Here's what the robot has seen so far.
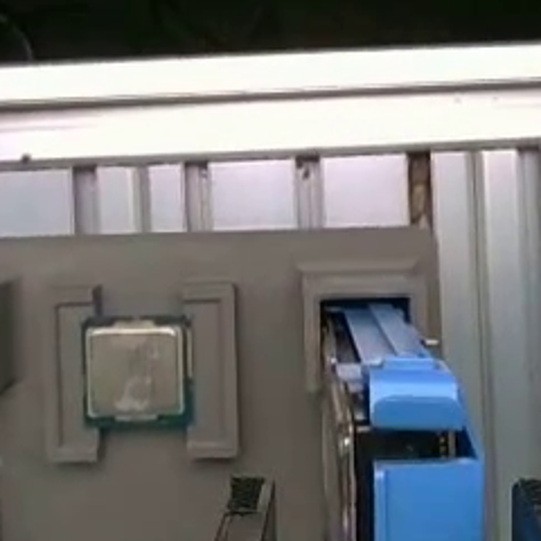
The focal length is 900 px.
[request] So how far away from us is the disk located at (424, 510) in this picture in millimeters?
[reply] 159
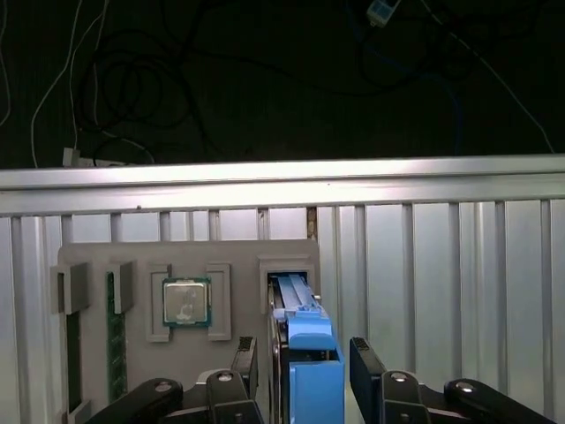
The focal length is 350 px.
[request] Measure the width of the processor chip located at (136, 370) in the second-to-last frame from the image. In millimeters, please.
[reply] 36
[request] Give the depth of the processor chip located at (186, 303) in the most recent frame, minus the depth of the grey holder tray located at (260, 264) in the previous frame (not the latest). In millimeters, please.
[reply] -46
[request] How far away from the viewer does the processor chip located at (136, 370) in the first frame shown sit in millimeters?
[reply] 294
